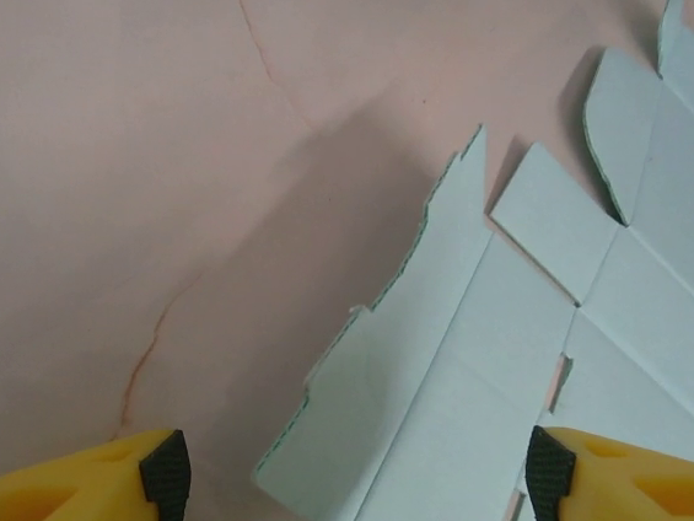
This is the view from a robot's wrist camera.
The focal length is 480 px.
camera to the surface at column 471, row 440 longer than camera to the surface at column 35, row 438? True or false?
True.
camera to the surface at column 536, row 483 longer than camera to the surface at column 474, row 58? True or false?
False.
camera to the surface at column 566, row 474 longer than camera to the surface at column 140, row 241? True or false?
False.
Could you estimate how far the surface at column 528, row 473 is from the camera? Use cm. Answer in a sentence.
The depth of the surface at column 528, row 473 is 9.3 centimeters.
